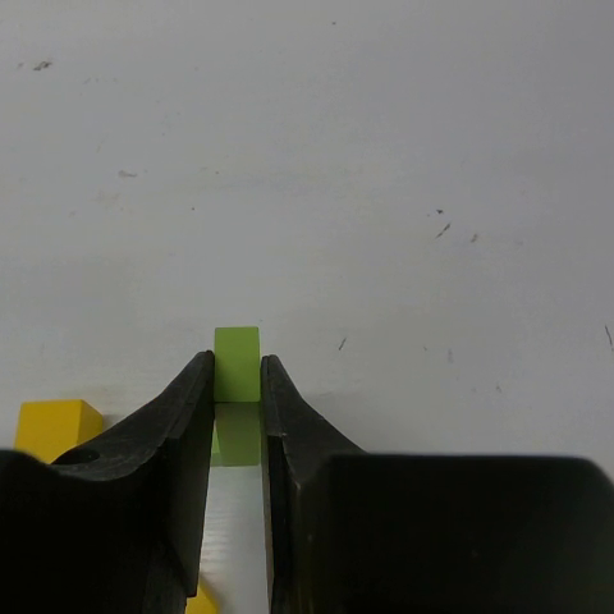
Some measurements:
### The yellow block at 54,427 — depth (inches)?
7.4 in.

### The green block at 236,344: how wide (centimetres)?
1.2 cm.

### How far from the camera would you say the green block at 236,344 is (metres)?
0.141 m.

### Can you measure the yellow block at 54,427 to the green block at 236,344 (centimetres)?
9.2 cm.

